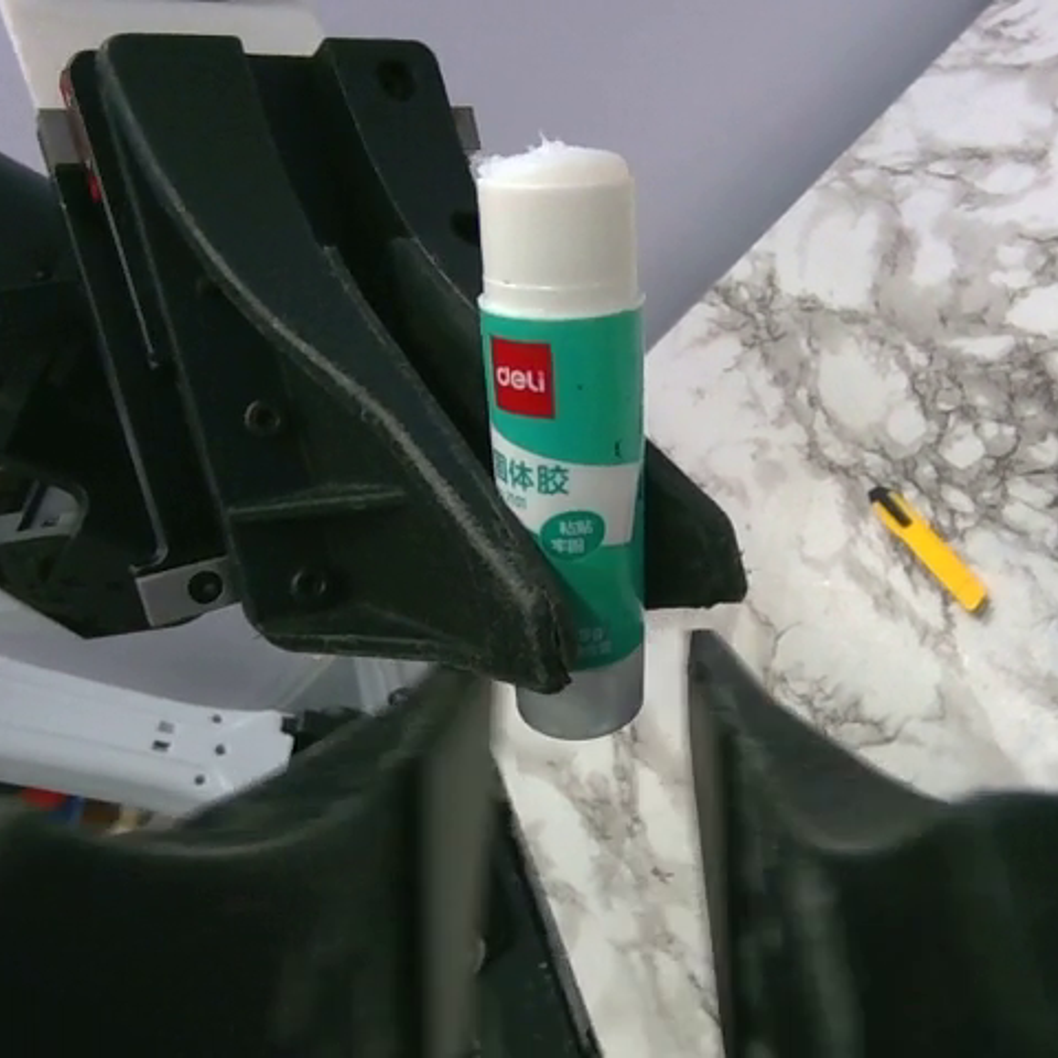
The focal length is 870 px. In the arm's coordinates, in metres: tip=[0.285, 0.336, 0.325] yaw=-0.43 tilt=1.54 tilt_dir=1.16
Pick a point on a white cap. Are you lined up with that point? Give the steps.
White cap: at (556, 203)
Going straight down, the gripper lands at: (594, 648)
Gap right in the picture ~ 0.045 m, ignoring height (the point only appears left of the landing spot because of the viewpoint)
Gap up in the picture ~ 0.008 m
Picture right, in the arm's axes = (cos(yaw), sin(yaw)) = (cos(-0.43), sin(-0.43)) = (0.909, -0.417)
Picture up, in the arm's axes = (-sin(yaw), cos(yaw)) = (0.417, 0.909)
Move = gap right * picture right + gap up * picture up = 0.045 * (0.909, -0.417) + 0.008 * (0.417, 0.909) = (0.044, -0.011) m
Target = tip + move = (0.285, 0.336) + (0.044, -0.011) = (0.329, 0.325) m
Distance to move = sqrt(0.044**2 + (-0.011)**2) = 0.045 m
Lined up (within 0.02 m)? 0.045 >= 0.02, so no
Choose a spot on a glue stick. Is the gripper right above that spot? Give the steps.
Glue stick: at (560, 307)
Going straight down, the gripper lands at: (594, 648)
Gap right in the picture ~ 0.039 m, ignoring height (the point only appears left of the landing spot because of the viewpoint)
Gap up in the picture ~ 0.003 m
Picture right, in the arm's axes = (cos(yaw), sin(yaw)) = (cos(-0.43), sin(-0.43)) = (0.909, -0.417)
Picture up, in the arm's axes = (-sin(yaw), cos(yaw)) = (0.417, 0.909)
Move = gap right * picture right + gap up * picture up = 0.039 * (0.909, -0.417) + 0.003 * (0.417, 0.909) = (0.037, -0.014) m
Target = tip + move = (0.285, 0.336) + (0.037, -0.014) = (0.322, 0.322) m
Distance to move = sqrt(0.037**2 + (-0.014)**2) = 0.040 m
Lined up (within 0.02 m)? 0.040 >= 0.02, so no
